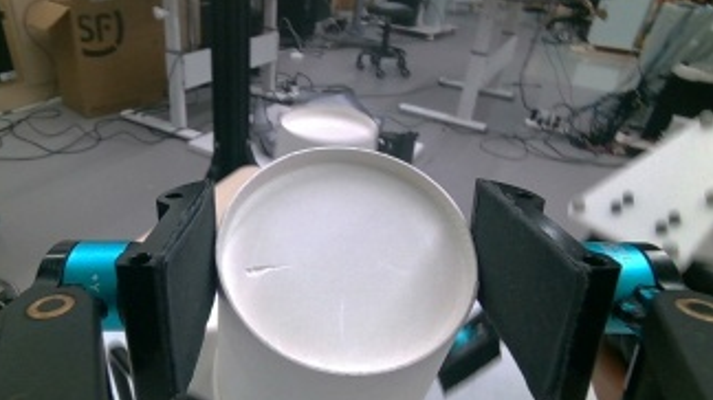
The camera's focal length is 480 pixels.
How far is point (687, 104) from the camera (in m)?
2.28
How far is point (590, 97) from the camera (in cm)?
317.5
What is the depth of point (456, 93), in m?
3.05
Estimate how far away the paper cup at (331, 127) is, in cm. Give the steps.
Actual size ~ 5.5 cm
Opposite edges: (278, 133), (374, 124)
Apparent size = sqrt((374 - 278)**2 + (133 - 124)**2) = 96 px
Depth = focal length * actual size / apparent size = 480 * 5.5 / 96 = 27.5 cm
